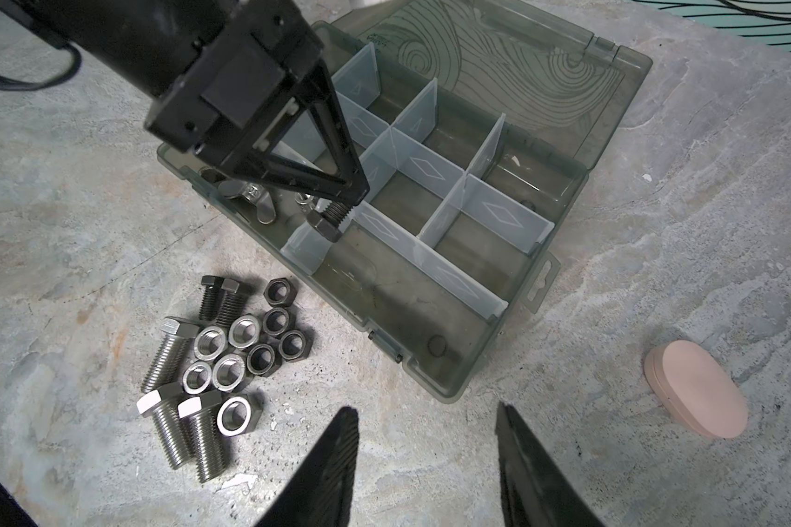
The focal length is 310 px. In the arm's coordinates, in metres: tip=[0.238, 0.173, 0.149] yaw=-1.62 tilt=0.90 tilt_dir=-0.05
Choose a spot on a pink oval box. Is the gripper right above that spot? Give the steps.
Pink oval box: at (694, 393)
Spot straight below the gripper: (420, 408)
Gap right in the image: about 0.180 m
Gap up in the image: about 0.008 m
Image right, in the arm's axes = (cos(yaw), sin(yaw)) = (cos(-1.62), sin(-1.62)) = (-0.049, -0.999)
Image up, in the arm's axes = (-sin(yaw), cos(yaw)) = (0.999, -0.049)
Move = gap right * image right + gap up * image up = 0.180 * (-0.049, -0.999) + 0.008 * (0.999, -0.049) = (-0.001, -0.180) m
New position = tip + move = (0.238, 0.173) + (-0.001, -0.180) = (0.237, -0.007) m
Length of the move = sqrt((-0.001)^2 + (-0.180)^2) = 0.180 m
Lined up (within 0.02 m)? 0.180 >= 0.02, so no
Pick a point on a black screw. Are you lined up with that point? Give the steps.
Black screw: at (329, 219)
Spot straight below the gripper: (420, 408)
Gap right in the image: about -0.054 m
Gap up in the image: about 0.098 m
Image right, in the arm's axes = (cos(yaw), sin(yaw)) = (cos(-1.62), sin(-1.62)) = (-0.049, -0.999)
Image up, in the arm's axes = (-sin(yaw), cos(yaw)) = (0.999, -0.049)
Move = gap right * image right + gap up * image up = -0.054 * (-0.049, -0.999) + 0.098 * (0.999, -0.049) = (0.101, 0.049) m
New position = tip + move = (0.238, 0.173) + (0.101, 0.049) = (0.339, 0.222) m
Length of the move = sqrt(0.101^2 + 0.049^2) = 0.112 m
Lined up (within 0.02 m)? 0.112 >= 0.02, so no
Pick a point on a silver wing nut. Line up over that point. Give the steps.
Silver wing nut: at (250, 195)
Spot straight below the gripper: (420, 408)
Gap right in the image: about -0.149 m
Gap up in the image: about 0.159 m
Image right, in the arm's axes = (cos(yaw), sin(yaw)) = (cos(-1.62), sin(-1.62)) = (-0.049, -0.999)
Image up, in the arm's axes = (-sin(yaw), cos(yaw)) = (0.999, -0.049)
Move = gap right * image right + gap up * image up = -0.149 * (-0.049, -0.999) + 0.159 * (0.999, -0.049) = (0.166, 0.141) m
New position = tip + move = (0.238, 0.173) + (0.166, 0.141) = (0.404, 0.314) m
Length of the move = sqrt(0.166^2 + 0.141^2) = 0.218 m
Already lined up (within 0.02 m)? 0.218 >= 0.02, so no
